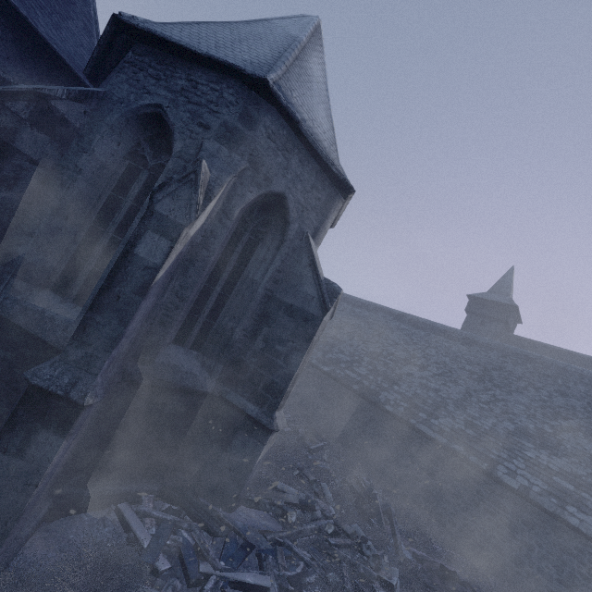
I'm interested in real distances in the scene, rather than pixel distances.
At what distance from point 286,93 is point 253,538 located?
8.69m

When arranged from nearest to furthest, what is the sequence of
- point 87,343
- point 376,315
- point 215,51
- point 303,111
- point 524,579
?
point 87,343
point 215,51
point 303,111
point 524,579
point 376,315

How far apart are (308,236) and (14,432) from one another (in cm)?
549

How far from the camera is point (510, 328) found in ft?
94.0

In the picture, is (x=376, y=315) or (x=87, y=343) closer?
(x=87, y=343)

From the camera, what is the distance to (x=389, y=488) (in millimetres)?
12406

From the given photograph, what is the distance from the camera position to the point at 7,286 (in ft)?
15.5

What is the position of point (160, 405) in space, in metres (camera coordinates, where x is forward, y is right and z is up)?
(5.18, -2.37, -1.92)

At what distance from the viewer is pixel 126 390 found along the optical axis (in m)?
4.62

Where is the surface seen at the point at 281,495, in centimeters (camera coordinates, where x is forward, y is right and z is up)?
(708, -34, -477)

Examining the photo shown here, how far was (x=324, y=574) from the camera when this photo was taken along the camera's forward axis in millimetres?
5785

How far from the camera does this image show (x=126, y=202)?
5.29m

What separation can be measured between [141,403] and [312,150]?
5.58m

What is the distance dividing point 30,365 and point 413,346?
59.0ft

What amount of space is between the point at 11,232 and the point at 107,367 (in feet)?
10.0

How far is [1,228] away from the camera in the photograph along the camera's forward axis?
15.4 feet

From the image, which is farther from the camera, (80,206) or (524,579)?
(524,579)

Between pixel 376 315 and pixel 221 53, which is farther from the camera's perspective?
pixel 376 315

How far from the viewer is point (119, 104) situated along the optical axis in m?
5.04

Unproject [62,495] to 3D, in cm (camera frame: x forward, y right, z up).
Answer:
(447, -353, -301)

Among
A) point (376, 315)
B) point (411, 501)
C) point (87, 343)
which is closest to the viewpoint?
point (87, 343)

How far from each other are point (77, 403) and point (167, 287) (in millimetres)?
1977

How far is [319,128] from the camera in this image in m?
6.57
